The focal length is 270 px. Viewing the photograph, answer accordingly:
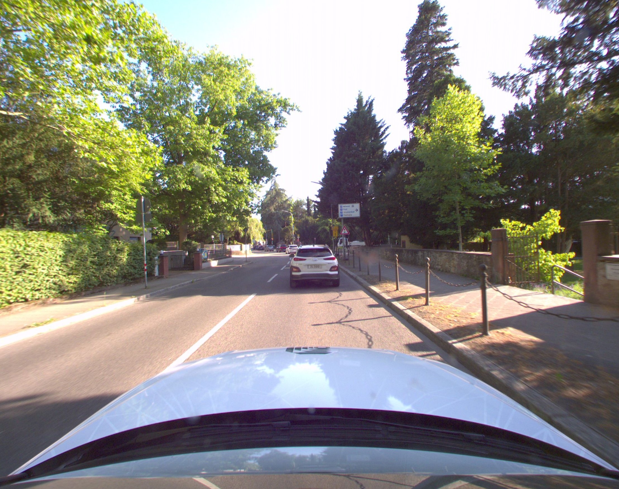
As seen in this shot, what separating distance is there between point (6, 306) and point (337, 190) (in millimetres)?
25273

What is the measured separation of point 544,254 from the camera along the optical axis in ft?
33.4

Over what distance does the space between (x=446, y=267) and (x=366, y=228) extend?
19.5 metres

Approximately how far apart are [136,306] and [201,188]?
1418 cm

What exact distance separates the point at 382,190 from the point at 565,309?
19.2m

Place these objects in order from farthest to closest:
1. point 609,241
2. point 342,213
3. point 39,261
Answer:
point 342,213
point 39,261
point 609,241

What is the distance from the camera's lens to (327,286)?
31.9ft

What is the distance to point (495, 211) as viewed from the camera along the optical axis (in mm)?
22870

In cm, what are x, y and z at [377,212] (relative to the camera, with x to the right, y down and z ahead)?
(560, -262, 2239)

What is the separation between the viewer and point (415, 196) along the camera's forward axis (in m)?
20.0

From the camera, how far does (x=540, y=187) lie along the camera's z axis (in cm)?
1736

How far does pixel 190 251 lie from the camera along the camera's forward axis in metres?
18.9

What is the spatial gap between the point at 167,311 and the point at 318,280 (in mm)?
5273

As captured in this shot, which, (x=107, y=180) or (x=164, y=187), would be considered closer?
(x=107, y=180)

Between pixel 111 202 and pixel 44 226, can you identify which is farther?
pixel 111 202

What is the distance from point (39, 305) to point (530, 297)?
40.9 ft

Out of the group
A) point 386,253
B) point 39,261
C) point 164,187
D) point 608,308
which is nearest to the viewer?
point 608,308

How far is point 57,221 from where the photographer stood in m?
9.78

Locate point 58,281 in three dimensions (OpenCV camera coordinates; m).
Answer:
(-7.55, 1.10, 7.97)

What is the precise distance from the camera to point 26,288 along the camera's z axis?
23.0 ft

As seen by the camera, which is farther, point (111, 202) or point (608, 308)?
point (111, 202)

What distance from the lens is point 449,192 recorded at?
15.5 meters

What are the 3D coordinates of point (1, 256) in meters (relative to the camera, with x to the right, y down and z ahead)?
(-7.45, 0.29, 6.40)
